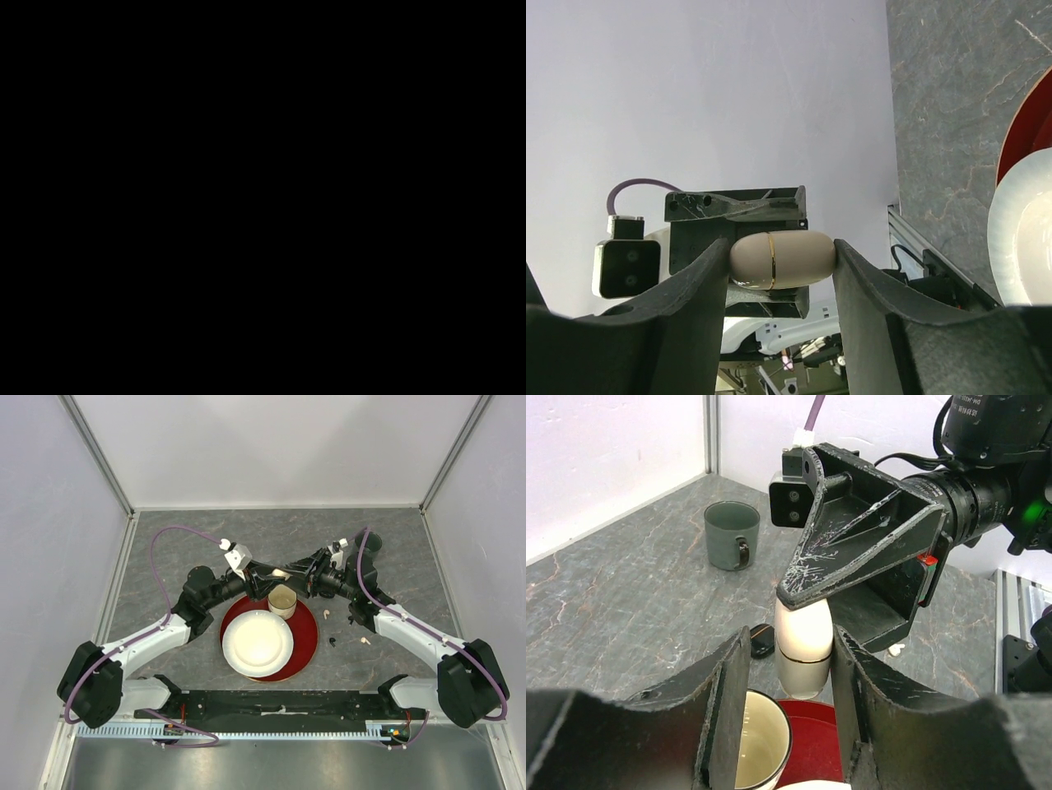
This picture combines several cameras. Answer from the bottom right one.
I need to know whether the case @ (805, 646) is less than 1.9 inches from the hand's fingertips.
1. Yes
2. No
1
